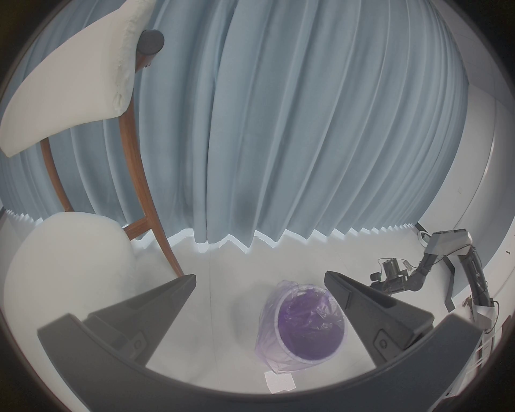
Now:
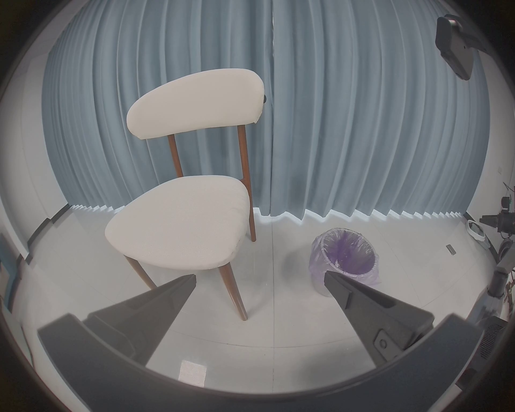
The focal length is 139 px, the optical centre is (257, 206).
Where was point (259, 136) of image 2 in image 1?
[190, 133]
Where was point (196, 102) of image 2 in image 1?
out of view
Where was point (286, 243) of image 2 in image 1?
[228, 284]
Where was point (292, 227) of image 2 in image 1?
[237, 258]
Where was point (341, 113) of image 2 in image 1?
[319, 112]
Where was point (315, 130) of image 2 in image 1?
[278, 131]
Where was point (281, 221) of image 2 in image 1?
[223, 248]
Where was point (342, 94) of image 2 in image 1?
[325, 87]
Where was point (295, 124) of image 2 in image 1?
[248, 118]
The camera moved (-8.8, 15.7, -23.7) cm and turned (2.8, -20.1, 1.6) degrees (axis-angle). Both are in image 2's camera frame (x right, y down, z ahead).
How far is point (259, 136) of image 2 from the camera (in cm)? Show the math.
Same point in image 1: (190, 133)
Lens distortion: too large to triangulate
Estimated depth ≈ 71.4 cm
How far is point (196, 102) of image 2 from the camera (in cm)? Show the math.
Same point in image 1: out of view, so can't triangulate
Estimated depth ≈ 35.6 cm
